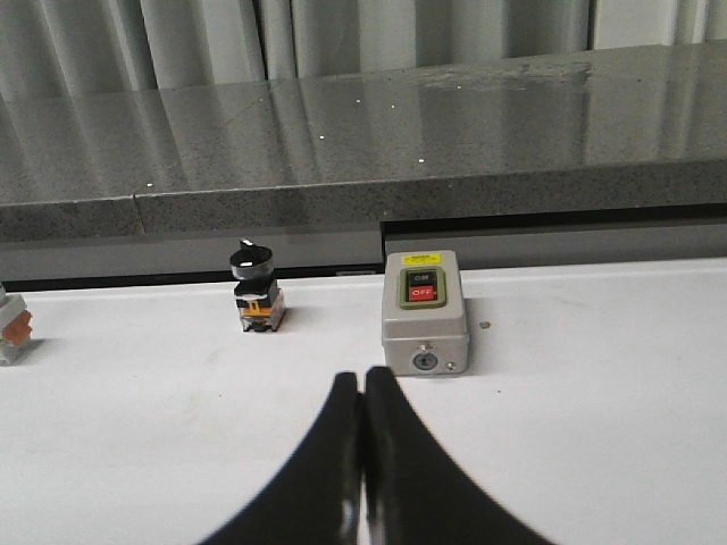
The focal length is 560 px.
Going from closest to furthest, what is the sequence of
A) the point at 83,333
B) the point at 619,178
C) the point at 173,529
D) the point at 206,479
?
the point at 173,529, the point at 206,479, the point at 619,178, the point at 83,333

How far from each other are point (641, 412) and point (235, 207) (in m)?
0.358

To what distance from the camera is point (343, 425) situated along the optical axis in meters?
0.088

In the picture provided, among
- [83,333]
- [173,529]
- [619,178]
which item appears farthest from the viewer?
[83,333]

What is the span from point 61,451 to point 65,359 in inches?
4.56

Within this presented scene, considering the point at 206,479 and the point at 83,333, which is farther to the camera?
the point at 83,333

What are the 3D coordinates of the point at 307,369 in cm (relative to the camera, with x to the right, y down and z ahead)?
(-3.9, 8.3, 41.9)

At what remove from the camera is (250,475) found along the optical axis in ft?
1.098

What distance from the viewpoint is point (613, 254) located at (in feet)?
1.666

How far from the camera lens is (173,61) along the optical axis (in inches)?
42.45

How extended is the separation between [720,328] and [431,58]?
782mm

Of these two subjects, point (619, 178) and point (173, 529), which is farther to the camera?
point (619, 178)

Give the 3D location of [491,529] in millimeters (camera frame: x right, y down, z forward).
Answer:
(15, 30, 62)

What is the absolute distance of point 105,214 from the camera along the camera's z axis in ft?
1.718

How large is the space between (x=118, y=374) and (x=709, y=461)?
15.76 inches

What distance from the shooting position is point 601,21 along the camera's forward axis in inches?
38.57

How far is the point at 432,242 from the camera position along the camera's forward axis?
20.50 inches

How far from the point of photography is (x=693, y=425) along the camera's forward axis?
33.3 cm

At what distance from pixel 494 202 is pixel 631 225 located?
0.407ft

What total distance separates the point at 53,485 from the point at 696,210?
528 mm

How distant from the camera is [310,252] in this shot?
0.535 metres

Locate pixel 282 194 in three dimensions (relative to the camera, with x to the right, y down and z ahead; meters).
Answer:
(-0.069, -0.058, 0.500)

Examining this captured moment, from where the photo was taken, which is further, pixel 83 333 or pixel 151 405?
pixel 83 333
